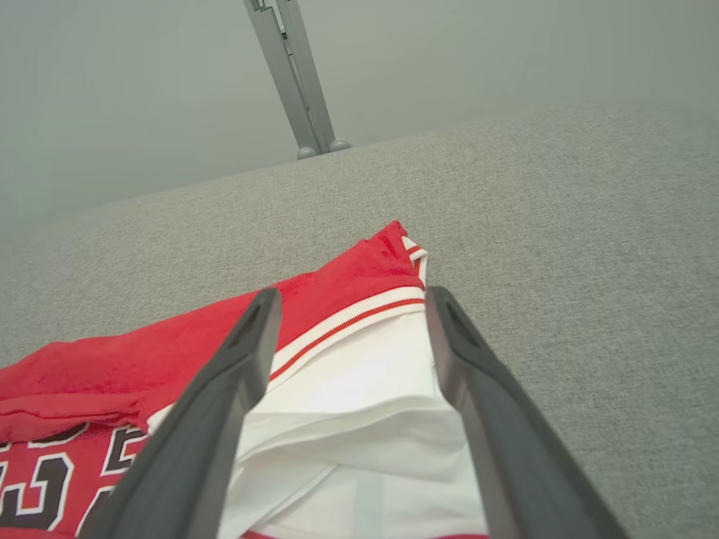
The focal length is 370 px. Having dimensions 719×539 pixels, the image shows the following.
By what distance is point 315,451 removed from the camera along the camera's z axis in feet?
0.496

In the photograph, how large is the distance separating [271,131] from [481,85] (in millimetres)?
361

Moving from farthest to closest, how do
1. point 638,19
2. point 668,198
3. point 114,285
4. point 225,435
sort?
point 638,19, point 114,285, point 668,198, point 225,435

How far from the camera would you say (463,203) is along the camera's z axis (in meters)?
0.266

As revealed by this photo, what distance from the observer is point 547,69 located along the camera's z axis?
569 millimetres

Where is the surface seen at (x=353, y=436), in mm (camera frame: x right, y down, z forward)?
(-2, 67, 149)

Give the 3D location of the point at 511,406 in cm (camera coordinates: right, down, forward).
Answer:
(2.8, 2.6, 7.0)

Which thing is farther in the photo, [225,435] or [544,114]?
[544,114]

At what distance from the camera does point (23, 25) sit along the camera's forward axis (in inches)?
20.59

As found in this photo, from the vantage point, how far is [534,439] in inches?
2.54

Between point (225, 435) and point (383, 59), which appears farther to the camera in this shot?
point (383, 59)

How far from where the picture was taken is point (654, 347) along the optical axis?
17.0 centimetres

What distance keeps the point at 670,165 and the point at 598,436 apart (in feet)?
0.654

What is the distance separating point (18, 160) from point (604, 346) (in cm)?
98.5

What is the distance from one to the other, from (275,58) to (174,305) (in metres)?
0.486

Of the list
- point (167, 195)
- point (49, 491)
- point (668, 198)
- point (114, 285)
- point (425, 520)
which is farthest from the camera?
point (167, 195)

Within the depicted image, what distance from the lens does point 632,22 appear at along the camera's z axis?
518 mm

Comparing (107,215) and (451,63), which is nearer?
(107,215)

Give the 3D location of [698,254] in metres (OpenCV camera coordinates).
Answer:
(0.178, -0.008, 0.198)

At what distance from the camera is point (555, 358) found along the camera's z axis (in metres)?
0.177

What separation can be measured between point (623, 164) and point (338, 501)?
0.275 meters

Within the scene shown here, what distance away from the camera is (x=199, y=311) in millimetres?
228
